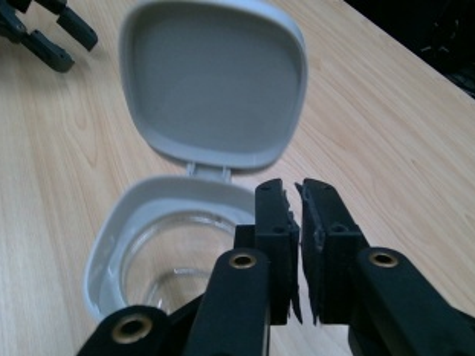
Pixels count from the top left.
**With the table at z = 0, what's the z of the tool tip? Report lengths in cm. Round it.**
14 centimeters.

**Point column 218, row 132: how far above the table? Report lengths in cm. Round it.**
12 centimeters.

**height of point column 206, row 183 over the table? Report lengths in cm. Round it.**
10 centimeters.

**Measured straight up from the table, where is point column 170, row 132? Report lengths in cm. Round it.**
12 centimeters.

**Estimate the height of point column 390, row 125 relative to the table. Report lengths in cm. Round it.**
0 centimeters.

